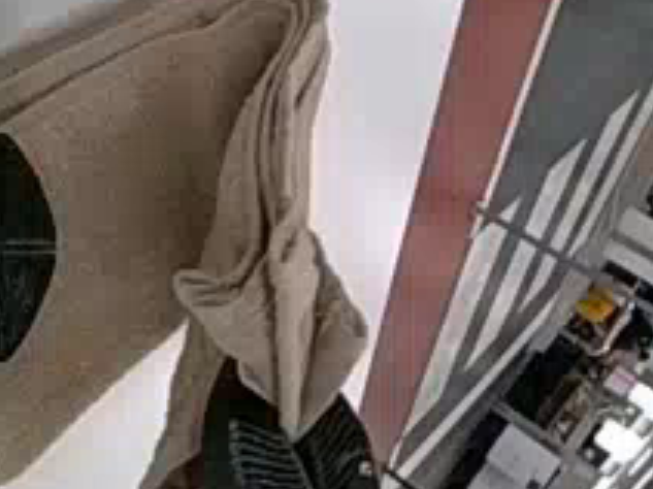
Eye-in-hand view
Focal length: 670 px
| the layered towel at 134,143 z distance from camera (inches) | 10.2 |
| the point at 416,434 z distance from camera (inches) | 233.2 |
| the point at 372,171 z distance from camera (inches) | 19.6 |
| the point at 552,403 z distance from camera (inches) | 340.6 |
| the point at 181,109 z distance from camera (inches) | 10.4 |
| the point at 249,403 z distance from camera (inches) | 9.3 |
